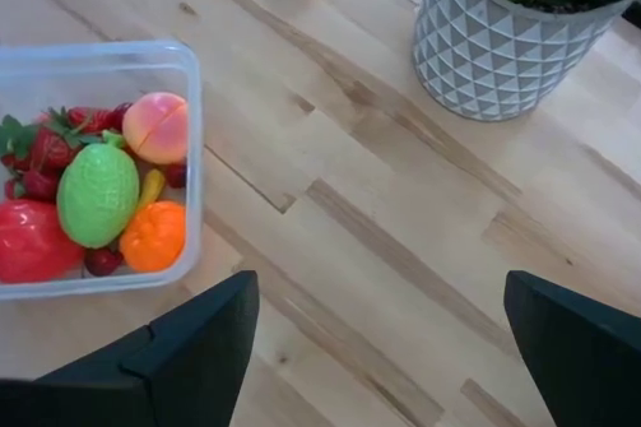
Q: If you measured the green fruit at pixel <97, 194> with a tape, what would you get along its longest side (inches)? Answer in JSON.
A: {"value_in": 2.6}
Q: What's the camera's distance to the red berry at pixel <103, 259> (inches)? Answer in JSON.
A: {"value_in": 11.3}
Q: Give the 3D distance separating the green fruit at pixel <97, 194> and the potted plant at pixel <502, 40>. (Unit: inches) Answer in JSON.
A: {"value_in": 10.9}
